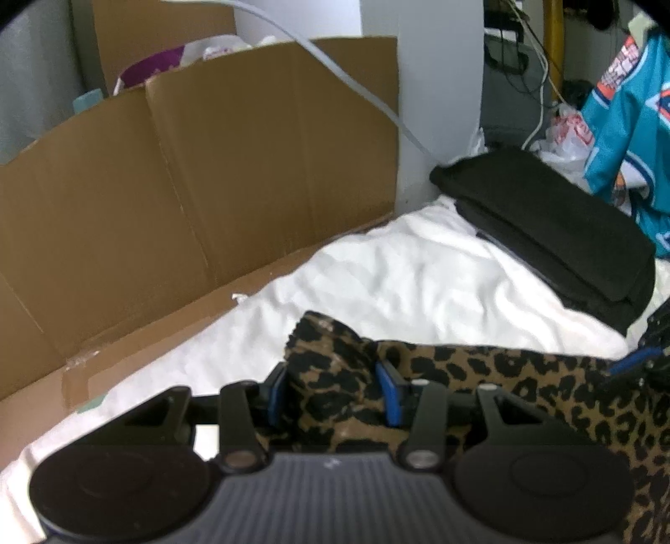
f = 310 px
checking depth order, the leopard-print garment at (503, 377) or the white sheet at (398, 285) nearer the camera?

The leopard-print garment is nearer.

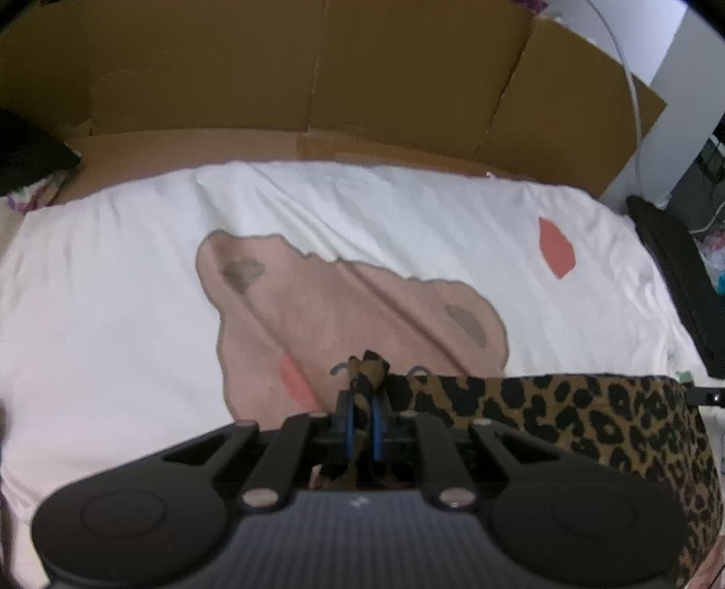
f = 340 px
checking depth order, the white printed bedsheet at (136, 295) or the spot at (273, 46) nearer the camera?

The white printed bedsheet at (136, 295) is nearer.

